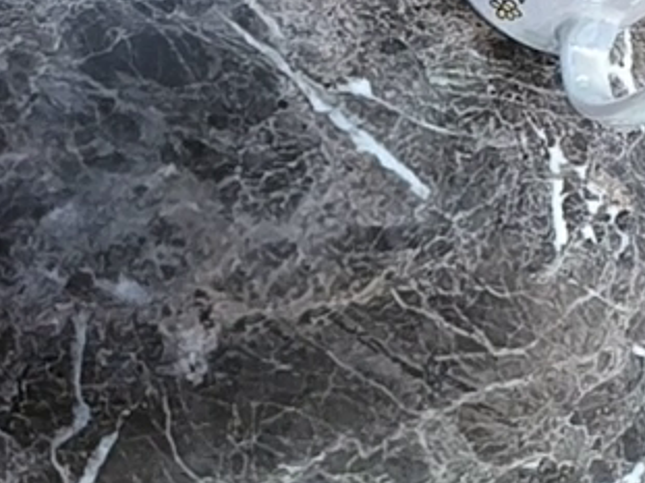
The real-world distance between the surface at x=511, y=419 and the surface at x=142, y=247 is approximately 13.0 cm.
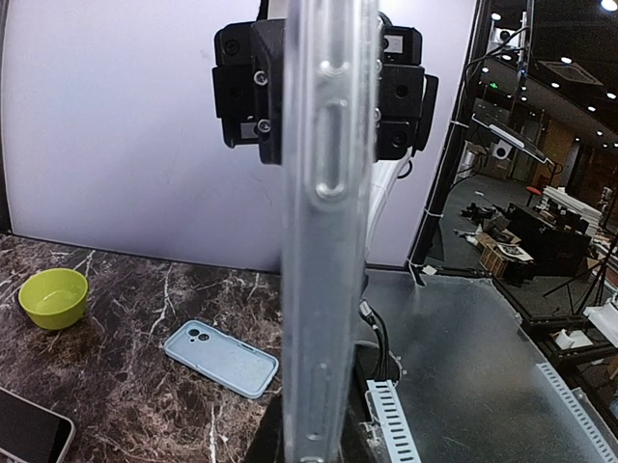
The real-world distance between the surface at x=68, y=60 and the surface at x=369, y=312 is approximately 75.7 cm.
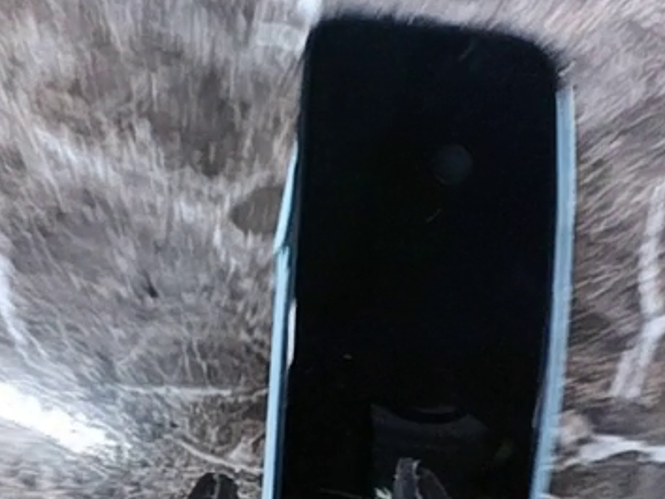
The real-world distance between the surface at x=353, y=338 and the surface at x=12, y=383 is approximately 9.7 cm.
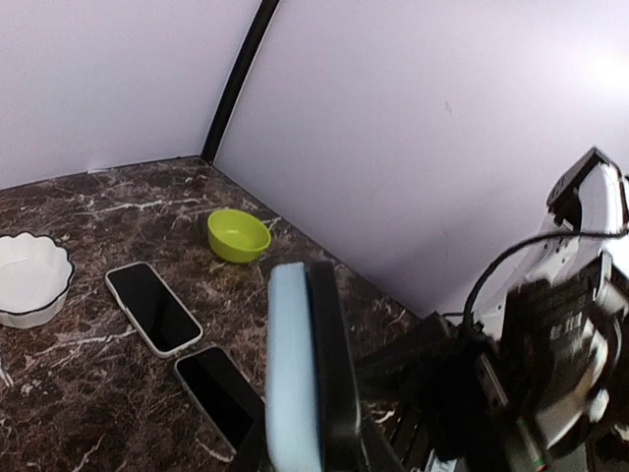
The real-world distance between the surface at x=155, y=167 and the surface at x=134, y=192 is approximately 13.1 cm.
